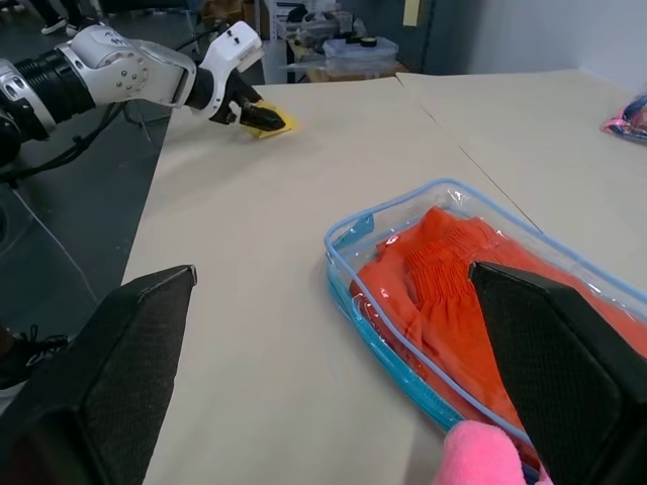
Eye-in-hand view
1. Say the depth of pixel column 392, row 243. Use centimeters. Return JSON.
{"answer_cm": 33.8}
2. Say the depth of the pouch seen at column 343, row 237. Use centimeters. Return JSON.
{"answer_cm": 33.1}
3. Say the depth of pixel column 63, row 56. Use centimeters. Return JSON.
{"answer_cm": 34.5}
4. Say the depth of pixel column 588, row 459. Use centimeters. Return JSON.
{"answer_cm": 6.2}
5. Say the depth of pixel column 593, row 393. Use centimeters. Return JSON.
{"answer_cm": 6.0}
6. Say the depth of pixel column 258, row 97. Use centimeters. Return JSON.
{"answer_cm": 50.3}
